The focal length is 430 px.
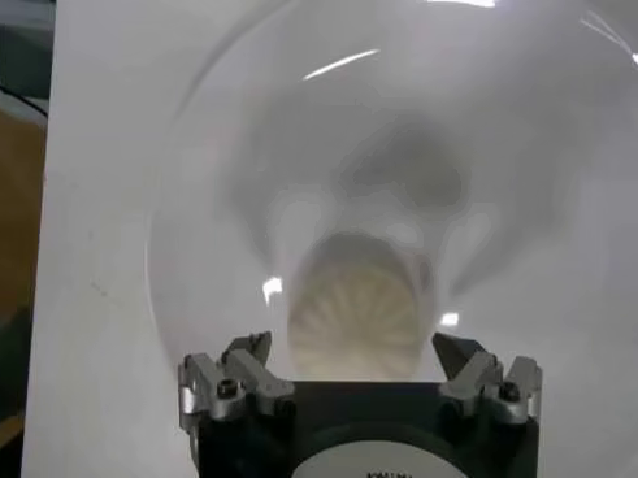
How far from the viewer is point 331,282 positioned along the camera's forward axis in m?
0.241

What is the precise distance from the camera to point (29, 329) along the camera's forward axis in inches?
35.46

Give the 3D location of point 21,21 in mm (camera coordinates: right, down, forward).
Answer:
(-533, -390, 790)

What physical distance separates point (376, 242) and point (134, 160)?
0.158 m

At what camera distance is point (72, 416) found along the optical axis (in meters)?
0.289

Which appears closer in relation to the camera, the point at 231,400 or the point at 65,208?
the point at 231,400

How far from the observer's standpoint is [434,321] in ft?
0.839

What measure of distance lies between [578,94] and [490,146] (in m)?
0.052

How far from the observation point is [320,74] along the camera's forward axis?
240 mm

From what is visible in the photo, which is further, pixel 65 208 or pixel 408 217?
pixel 65 208

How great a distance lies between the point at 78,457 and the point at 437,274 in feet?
0.872

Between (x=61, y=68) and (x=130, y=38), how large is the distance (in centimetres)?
4.8

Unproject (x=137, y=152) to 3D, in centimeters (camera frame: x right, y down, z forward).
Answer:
(-11.3, -5.4, 27.1)

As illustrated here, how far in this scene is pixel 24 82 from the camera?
0.825 metres

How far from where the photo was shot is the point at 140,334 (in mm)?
280

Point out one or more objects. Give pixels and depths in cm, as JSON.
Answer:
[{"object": "round white plate", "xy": [589, 325], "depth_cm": 24.2}, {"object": "ribbed off-white bun", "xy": [357, 311], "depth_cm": 23.2}]

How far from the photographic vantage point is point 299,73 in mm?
239

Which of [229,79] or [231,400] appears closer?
[231,400]
